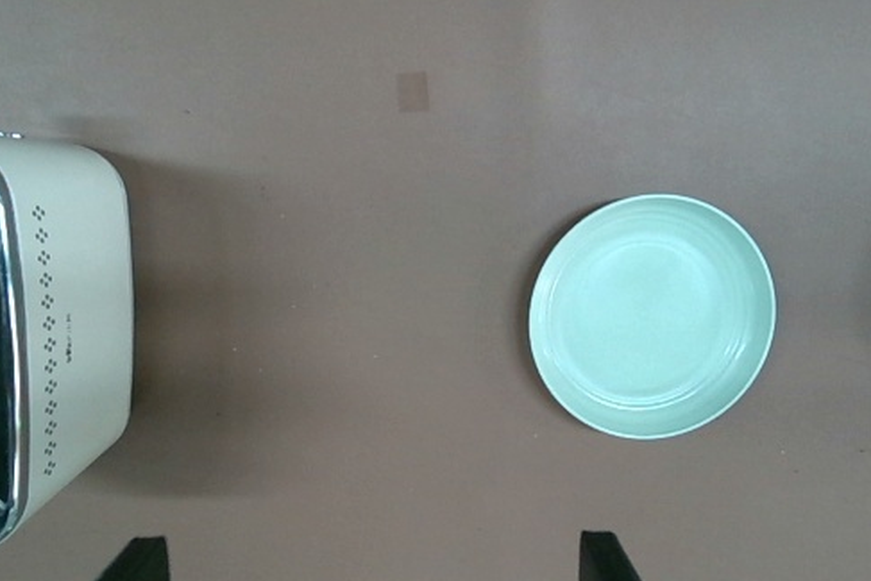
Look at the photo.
Q: Do the fingers need to come up or go down in the wrist cam's view to aim at the pale green plate @ x=653, y=297? Answer in a sentence.
A: Pointing the TCP at the pale green plate @ x=653, y=297 means moving it in the image up.
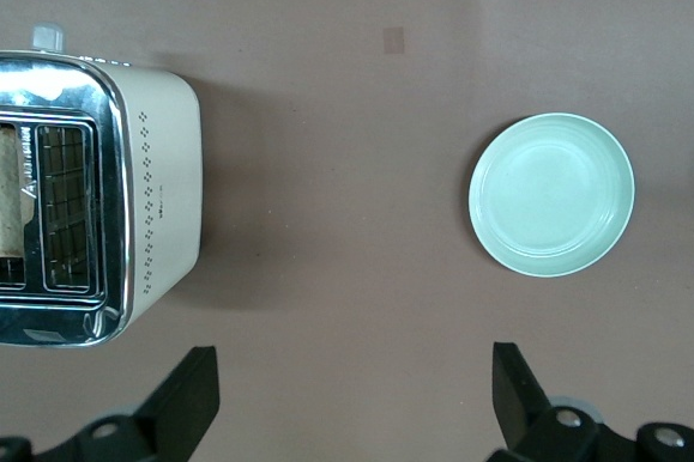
Q: Do the fingers need to come up or go down in the wrist cam's view to aim at the toaster @ x=102, y=145? Answer in a sentence.
A: Pointing the TCP at the toaster @ x=102, y=145 means moving it in the image up.
